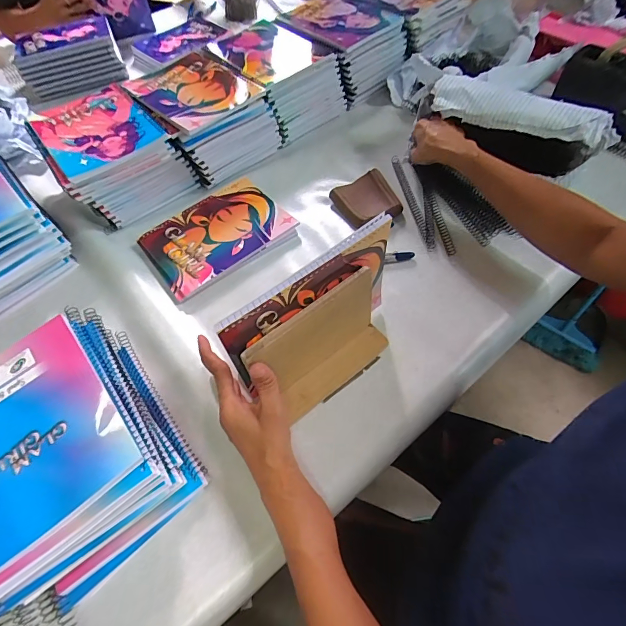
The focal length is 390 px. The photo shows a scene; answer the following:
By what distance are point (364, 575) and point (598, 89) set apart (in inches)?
31.86

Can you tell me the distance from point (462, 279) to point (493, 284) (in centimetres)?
4.1

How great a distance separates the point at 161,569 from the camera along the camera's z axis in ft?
1.163

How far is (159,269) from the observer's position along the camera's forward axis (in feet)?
1.829

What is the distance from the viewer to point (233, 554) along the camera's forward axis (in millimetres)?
363

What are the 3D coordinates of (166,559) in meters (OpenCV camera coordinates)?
(-0.136, 0.229, 0.359)

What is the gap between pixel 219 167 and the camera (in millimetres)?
637

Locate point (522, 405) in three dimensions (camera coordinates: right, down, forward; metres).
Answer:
(0.692, 0.305, 1.281)

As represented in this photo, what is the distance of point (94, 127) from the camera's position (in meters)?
0.591

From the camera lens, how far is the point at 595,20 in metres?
0.828

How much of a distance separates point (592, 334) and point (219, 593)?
55.05 inches

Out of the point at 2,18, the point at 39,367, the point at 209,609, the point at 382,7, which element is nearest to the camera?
the point at 209,609

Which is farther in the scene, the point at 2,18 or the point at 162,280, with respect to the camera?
the point at 2,18

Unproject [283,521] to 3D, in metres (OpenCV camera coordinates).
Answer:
(-0.025, 0.180, 0.334)

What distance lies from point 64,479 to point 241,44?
0.734 meters

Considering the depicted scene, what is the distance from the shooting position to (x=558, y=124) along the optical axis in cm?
50.6

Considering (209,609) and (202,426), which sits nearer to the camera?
(209,609)

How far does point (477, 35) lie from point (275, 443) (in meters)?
0.919

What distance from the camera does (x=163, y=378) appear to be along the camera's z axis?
1.526 ft

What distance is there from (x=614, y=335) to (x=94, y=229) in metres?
1.512

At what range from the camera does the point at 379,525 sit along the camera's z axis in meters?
0.534

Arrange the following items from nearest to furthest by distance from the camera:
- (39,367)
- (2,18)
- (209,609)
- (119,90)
(209,609)
(39,367)
(119,90)
(2,18)

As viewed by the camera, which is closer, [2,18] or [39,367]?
[39,367]
